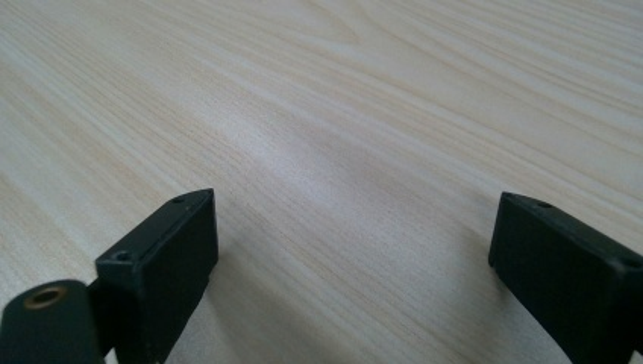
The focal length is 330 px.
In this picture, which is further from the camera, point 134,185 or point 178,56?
point 178,56

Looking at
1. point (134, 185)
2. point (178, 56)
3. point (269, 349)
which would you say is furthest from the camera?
point (178, 56)

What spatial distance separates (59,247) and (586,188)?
17.6cm

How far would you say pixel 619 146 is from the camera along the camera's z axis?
0.400 feet

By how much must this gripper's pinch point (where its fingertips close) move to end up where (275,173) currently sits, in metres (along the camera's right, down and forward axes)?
(-0.025, -0.009, 0.004)

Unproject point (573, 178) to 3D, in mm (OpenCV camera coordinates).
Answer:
(90, -1, 116)

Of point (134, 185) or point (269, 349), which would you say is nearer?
point (269, 349)

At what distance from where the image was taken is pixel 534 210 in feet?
0.240

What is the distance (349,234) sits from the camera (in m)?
0.106

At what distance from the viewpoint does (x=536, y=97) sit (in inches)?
5.24

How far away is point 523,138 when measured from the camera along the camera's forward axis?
12.4cm

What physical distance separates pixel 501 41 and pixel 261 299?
0.149 metres

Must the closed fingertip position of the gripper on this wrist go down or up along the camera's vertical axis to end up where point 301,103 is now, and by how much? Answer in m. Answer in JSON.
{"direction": "up", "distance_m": 0.038}

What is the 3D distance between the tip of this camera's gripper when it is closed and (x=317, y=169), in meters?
0.016

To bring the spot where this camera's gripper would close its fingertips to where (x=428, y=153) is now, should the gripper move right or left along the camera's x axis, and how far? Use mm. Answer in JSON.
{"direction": "right", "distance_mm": 30}

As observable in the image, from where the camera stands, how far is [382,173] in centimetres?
11.7

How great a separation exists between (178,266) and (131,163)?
0.232ft

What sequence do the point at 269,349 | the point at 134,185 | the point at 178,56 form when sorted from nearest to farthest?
the point at 269,349 < the point at 134,185 < the point at 178,56

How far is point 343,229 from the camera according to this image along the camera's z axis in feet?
0.351

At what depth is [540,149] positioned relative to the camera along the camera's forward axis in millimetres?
122

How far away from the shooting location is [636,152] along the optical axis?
0.121 m

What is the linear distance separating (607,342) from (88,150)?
155 millimetres

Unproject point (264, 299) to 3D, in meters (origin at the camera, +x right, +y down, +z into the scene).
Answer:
(-0.017, 0.035, 0.097)

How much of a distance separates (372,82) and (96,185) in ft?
0.363

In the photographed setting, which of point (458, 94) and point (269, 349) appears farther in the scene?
point (458, 94)

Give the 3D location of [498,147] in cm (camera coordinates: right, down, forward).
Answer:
(6.6, -1.3, 12.2)

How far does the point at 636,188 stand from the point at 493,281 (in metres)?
0.065
